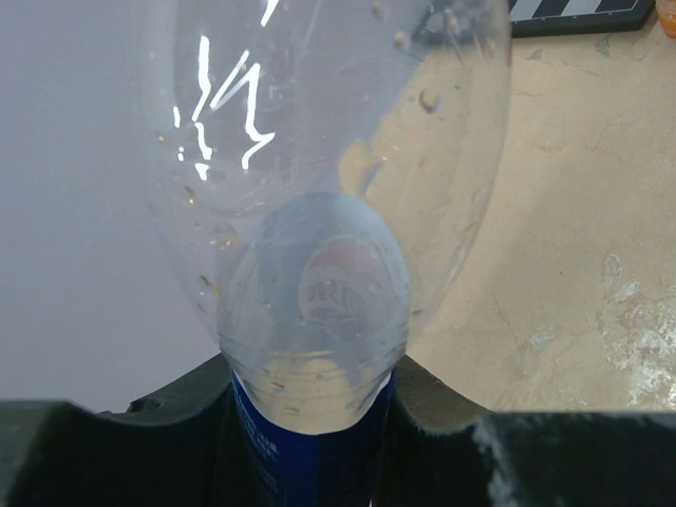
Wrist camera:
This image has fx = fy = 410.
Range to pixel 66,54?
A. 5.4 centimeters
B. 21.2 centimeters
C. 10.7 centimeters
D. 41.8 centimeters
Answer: D
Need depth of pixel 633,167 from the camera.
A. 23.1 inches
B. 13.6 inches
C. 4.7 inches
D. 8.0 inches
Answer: B
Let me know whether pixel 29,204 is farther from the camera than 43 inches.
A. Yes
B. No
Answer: B
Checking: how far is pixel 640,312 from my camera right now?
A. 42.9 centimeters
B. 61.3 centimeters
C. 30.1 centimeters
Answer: C
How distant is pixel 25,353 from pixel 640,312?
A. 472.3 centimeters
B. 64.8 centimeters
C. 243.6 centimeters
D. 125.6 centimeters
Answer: B
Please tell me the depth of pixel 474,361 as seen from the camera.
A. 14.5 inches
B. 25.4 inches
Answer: A
